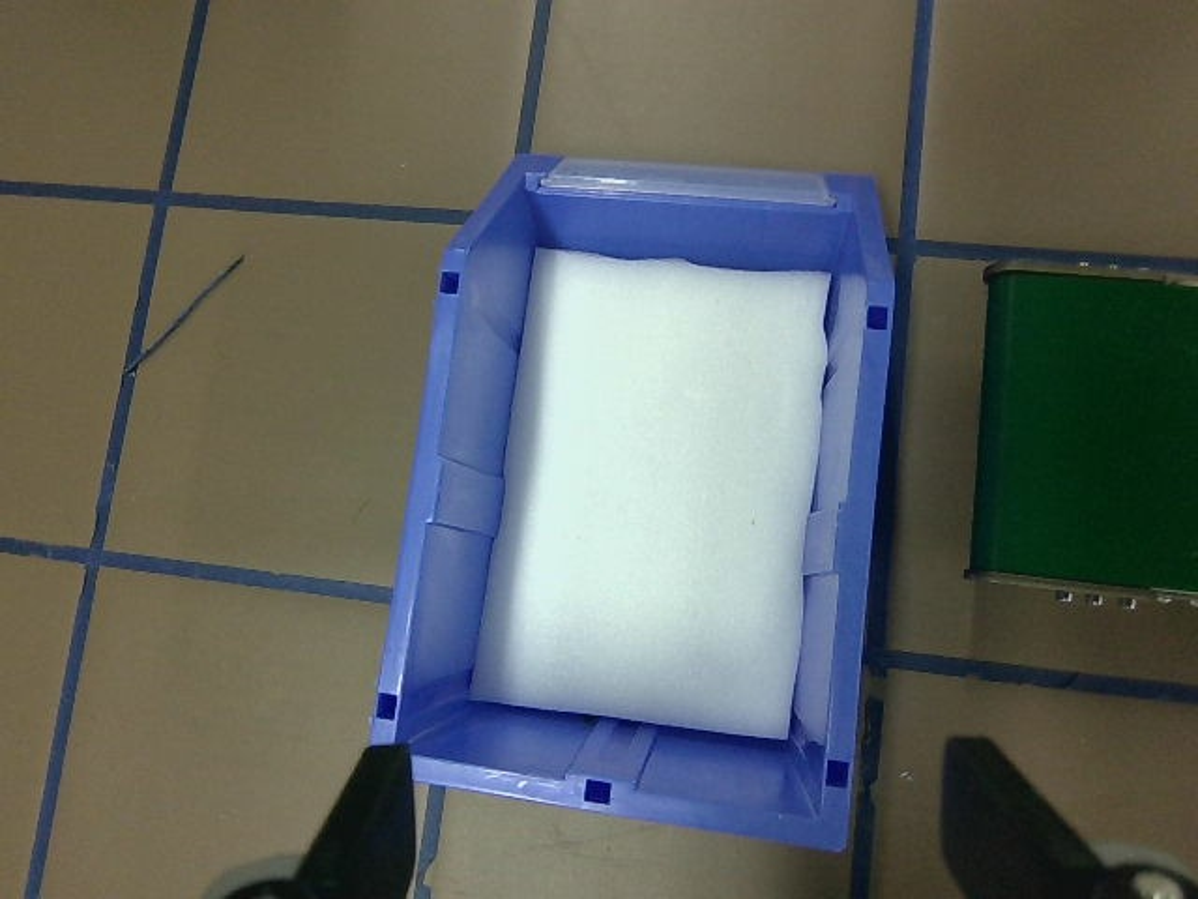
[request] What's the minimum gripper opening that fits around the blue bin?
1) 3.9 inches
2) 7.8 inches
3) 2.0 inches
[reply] 2) 7.8 inches
